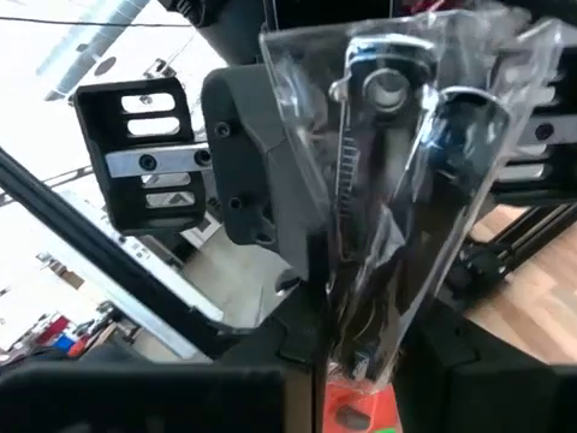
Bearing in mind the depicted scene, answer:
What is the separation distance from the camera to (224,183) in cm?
13.2

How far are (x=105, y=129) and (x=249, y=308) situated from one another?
418.0 centimetres

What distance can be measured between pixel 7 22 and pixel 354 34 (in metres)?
3.865

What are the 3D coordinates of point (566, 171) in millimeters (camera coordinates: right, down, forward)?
(105, -17, 138)

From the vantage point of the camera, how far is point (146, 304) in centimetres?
61.0

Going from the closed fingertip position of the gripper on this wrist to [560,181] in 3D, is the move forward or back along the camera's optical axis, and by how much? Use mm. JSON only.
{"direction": "forward", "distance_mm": 32}

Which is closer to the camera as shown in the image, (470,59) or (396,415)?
(470,59)

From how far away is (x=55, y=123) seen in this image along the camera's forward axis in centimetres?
383.7

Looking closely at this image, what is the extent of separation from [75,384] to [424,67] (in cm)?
6.6

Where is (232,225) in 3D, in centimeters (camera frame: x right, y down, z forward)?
(-1.9, 0.3, 13.7)

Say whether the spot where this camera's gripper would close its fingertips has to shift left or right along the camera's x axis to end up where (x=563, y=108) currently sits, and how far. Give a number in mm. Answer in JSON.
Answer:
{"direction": "right", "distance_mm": 78}

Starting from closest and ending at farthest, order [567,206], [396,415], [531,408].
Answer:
[531,408], [396,415], [567,206]

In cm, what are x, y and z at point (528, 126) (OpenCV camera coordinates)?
(8.6, -3.2, 13.2)

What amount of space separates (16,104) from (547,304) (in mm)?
4184

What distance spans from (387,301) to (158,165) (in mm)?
106

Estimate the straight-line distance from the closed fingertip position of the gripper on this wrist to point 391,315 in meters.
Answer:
0.030

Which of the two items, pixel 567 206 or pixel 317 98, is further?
pixel 567 206

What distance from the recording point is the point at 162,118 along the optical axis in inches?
6.08

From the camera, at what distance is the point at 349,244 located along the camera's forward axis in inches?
3.02

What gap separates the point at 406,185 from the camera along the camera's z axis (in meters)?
0.069

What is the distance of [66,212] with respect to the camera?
0.584 meters

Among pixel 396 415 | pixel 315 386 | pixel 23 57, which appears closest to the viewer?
pixel 315 386

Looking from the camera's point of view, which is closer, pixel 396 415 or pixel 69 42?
pixel 396 415

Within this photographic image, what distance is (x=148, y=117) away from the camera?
152 mm

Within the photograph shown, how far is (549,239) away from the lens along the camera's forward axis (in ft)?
1.839

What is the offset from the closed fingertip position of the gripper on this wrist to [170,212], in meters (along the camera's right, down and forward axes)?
(-0.067, -0.021, 0.055)

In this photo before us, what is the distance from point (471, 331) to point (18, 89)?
4.249 meters
